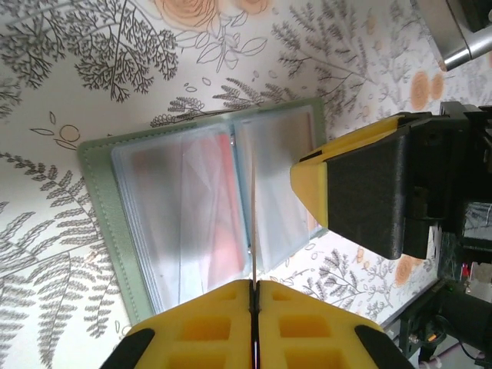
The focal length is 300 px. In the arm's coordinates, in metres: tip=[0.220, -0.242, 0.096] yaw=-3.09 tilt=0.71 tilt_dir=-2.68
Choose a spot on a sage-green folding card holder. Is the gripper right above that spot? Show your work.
Sage-green folding card holder: pixel (94, 153)
Spot straight below the gripper: (157, 229)
Error right in the picture ~ -0.026 m
Error up in the picture ~ 0.041 m
Picture right, in the arm's axes = (cos(yaw), sin(yaw)) = (cos(-3.09), sin(-3.09)) = (-0.999, -0.052)
Picture up, in the arm's axes = (-sin(yaw), cos(yaw)) = (0.052, -0.999)
Move = error right * picture right + error up * picture up = -0.026 * (-0.999, -0.052) + 0.041 * (0.052, -0.999) = (0.028, -0.040) m
Goal = tip + move = (0.220, -0.242) + (0.028, -0.040) = (0.248, -0.282) m
Distance to move = sqrt(0.028**2 + (-0.040)**2) = 0.049 m
Lined up (within 0.02 m)? 0.049 >= 0.02, so no
